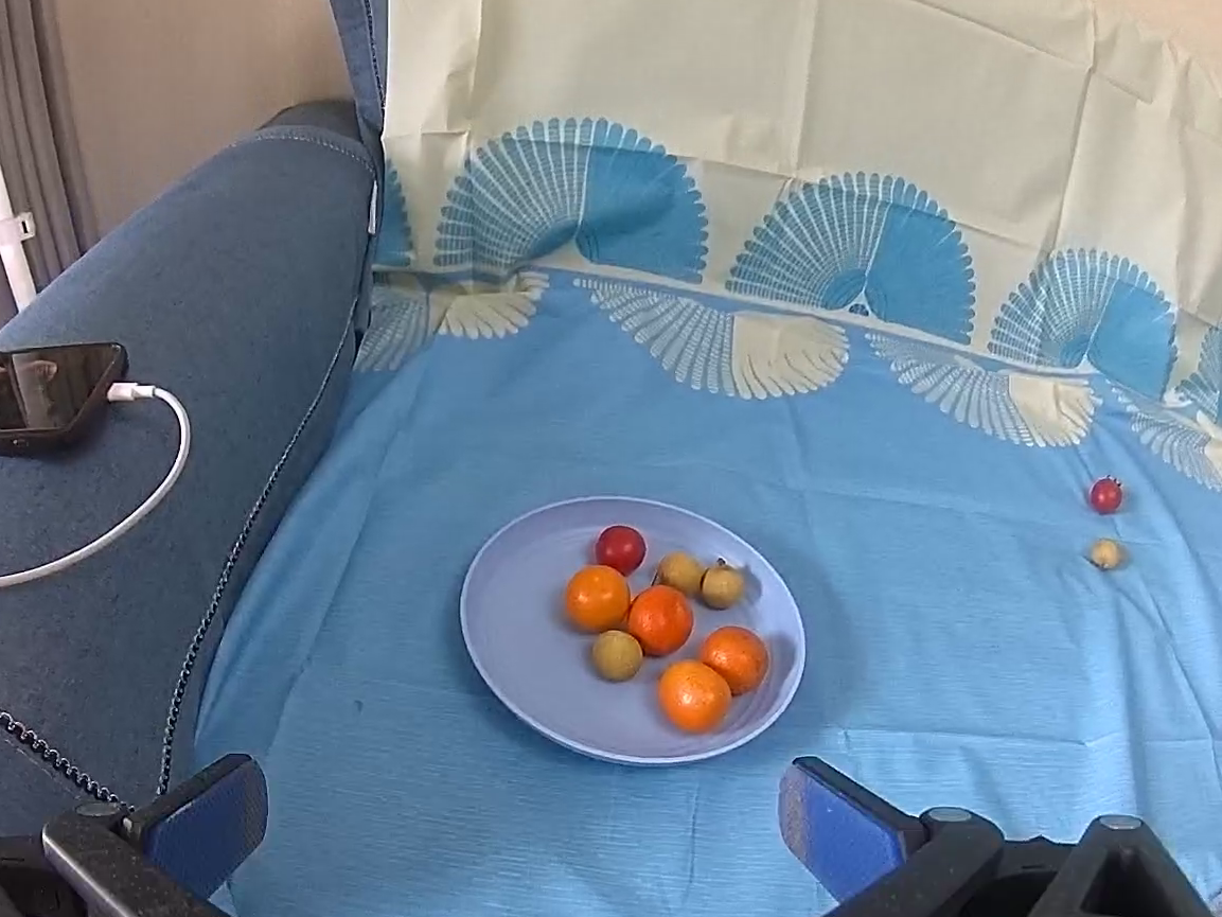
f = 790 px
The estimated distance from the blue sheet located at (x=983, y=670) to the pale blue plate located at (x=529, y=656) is 28.8 centimeters.
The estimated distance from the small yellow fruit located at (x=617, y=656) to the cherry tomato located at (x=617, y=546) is 8.3 centimeters.
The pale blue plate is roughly 19.3 centimeters across.
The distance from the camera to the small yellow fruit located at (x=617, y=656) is 41.4 centimeters.
